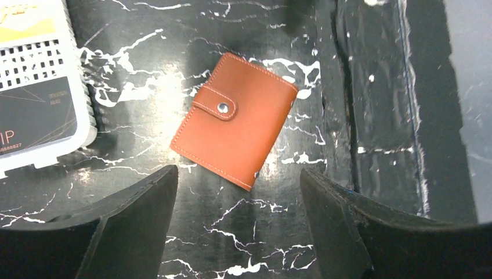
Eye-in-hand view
Need the left-right offset of the brown card holder at pixel 228,132 wrt the fingertips. (in m)
Answer:
0.009 m to the left
The brown card holder at pixel 228,132 — how far ahead of the fingertips along the approach axis?
[1] 0.066 m
[2] 0.045 m
[3] 0.097 m
[4] 0.142 m
Answer:
1
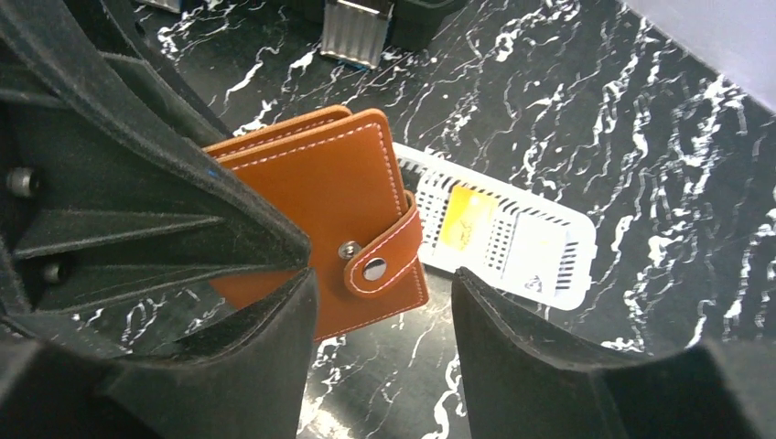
Need the left-right offset of the white basket at pixel 523,208 wrt the fingertips.
[1] 0.155 m to the left
[2] 0.155 m to the right
Answer:
2
The brown card holder at pixel 316,160 — how far ahead of the fingertips along the approach axis in m?
Answer:
0.013 m
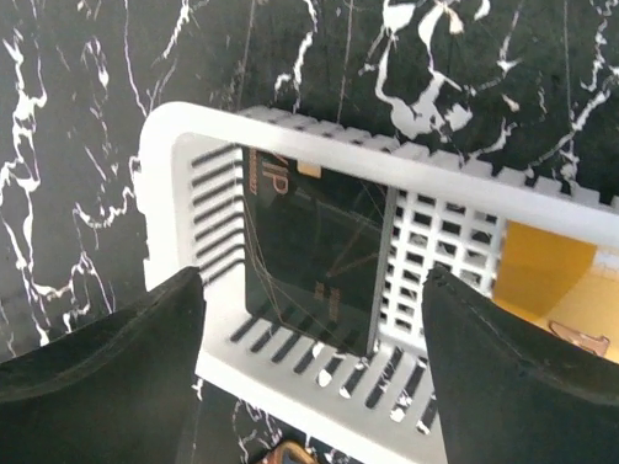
Need the left-right offset of the white basket at pixel 358,403 wrt the fingertips. (in m)
Answer:
0.016 m to the right
The dark card at pixel 319,228 — how far ahead of the fingertips along the approach axis?
[1] 0.032 m
[2] 0.017 m
[3] 0.060 m
[4] 0.114 m
Answer:
1
